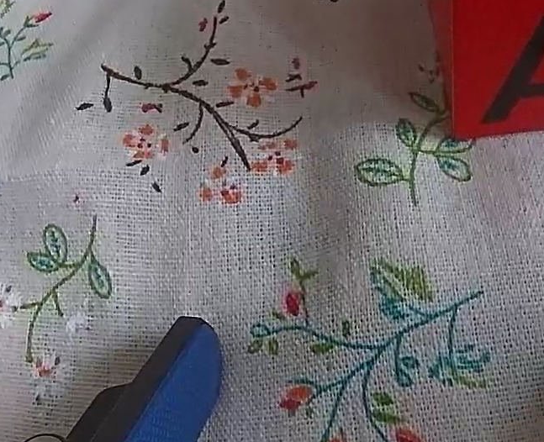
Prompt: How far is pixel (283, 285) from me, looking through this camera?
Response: Pixel (283, 285) sits about 12 centimetres away.

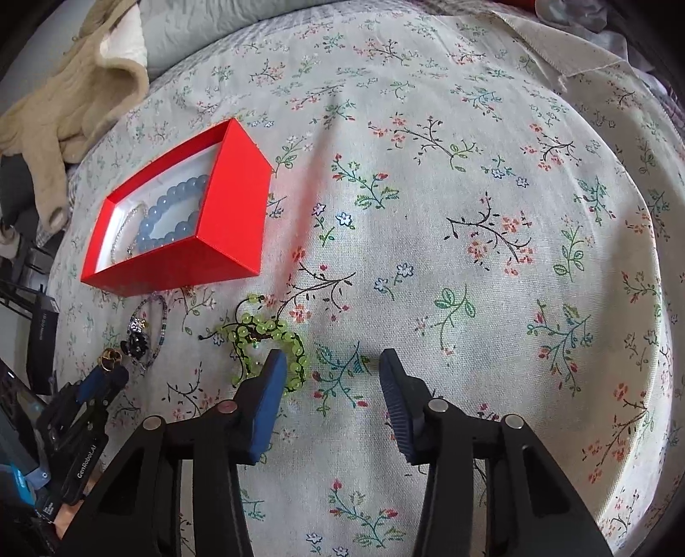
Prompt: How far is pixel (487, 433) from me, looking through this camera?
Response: Pixel (487, 433) sits about 6 centimetres away.

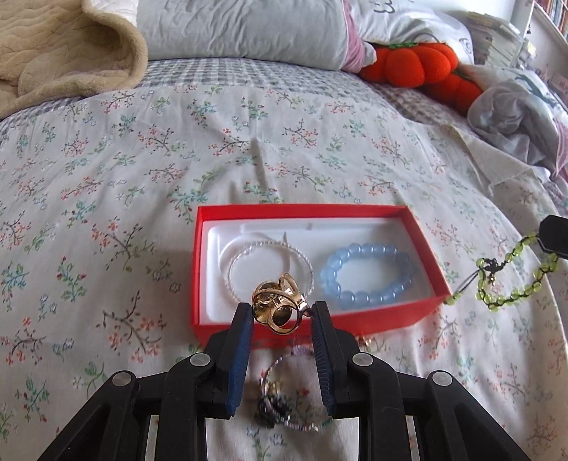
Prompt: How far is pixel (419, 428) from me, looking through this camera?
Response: Pixel (419, 428) sits about 6 centimetres away.

